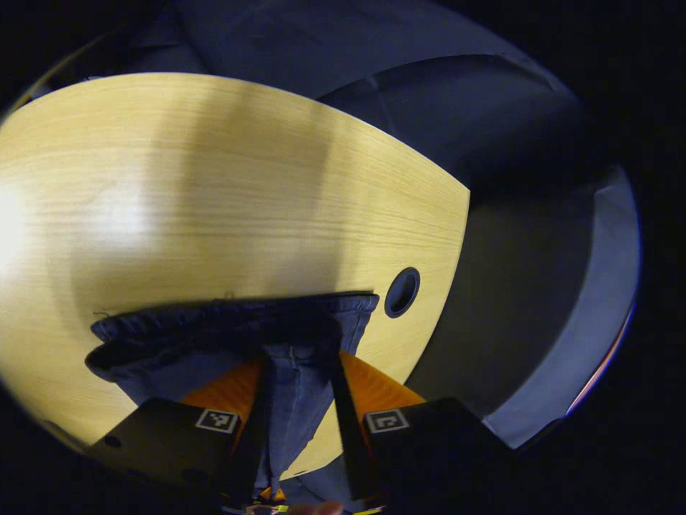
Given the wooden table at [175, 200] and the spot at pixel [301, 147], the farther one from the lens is the spot at pixel [301, 147].
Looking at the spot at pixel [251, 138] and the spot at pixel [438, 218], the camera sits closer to the spot at pixel [251, 138].
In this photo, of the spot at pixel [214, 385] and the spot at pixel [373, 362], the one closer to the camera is the spot at pixel [214, 385].
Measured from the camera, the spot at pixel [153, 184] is 7.0 cm away.
